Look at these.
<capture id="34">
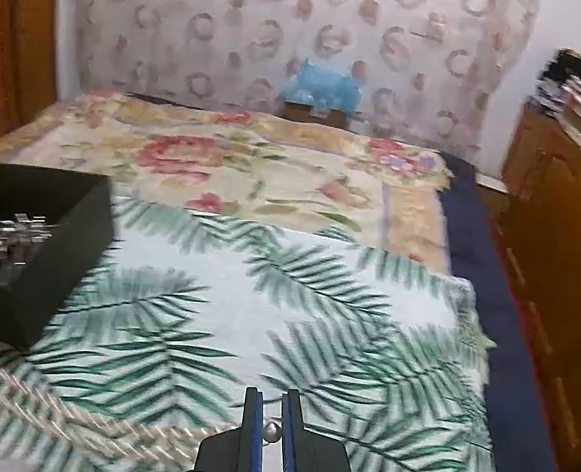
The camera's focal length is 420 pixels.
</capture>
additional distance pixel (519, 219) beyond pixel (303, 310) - 144.1 centimetres
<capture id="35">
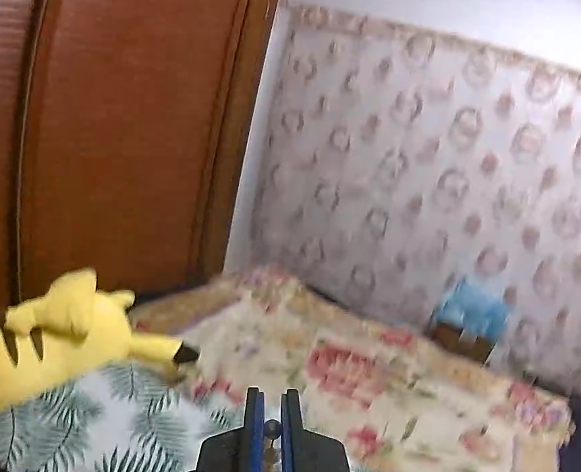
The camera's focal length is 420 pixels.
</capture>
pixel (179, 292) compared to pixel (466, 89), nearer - pixel (179, 292)
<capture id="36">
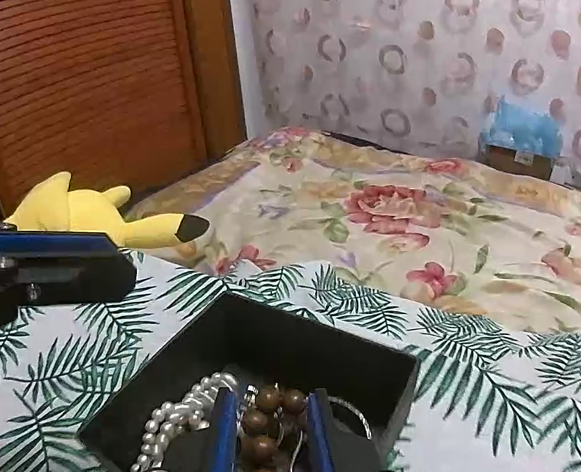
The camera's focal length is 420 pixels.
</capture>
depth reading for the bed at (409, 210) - 103.9 centimetres
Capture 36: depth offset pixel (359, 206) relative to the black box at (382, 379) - 86.7 centimetres
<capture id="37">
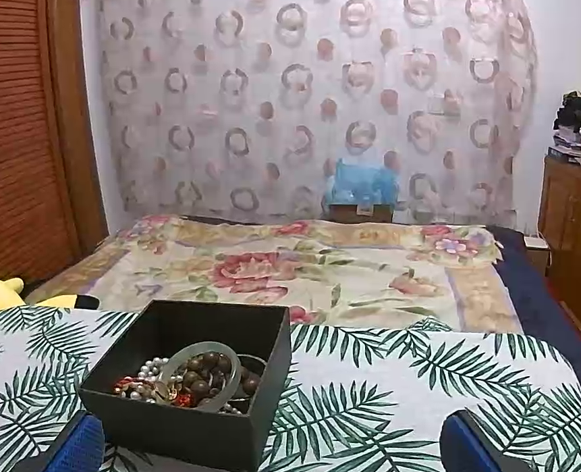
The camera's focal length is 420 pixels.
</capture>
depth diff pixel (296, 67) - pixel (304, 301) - 95.8 centimetres
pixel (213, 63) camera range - 203.6 centimetres
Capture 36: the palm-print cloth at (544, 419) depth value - 20.7 centimetres
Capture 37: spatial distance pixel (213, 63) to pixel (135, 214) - 101.6 centimetres
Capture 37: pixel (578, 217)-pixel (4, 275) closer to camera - pixel (4, 275)
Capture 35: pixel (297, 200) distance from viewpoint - 240.2 centimetres
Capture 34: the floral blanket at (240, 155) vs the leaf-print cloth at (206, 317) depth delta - 90.7 centimetres
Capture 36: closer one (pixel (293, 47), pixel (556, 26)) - pixel (556, 26)
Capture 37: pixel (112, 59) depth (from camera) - 209.1 centimetres
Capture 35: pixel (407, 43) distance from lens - 197.6 centimetres
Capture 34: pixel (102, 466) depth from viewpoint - 16.7 centimetres
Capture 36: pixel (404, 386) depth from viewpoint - 19.9 centimetres
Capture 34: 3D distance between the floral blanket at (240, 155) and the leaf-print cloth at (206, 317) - 95.4 centimetres
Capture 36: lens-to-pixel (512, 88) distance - 161.3 centimetres
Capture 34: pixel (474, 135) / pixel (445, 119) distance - 17.0 centimetres
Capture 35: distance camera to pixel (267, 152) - 245.8 centimetres
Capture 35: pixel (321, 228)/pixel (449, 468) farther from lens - pixel (321, 228)
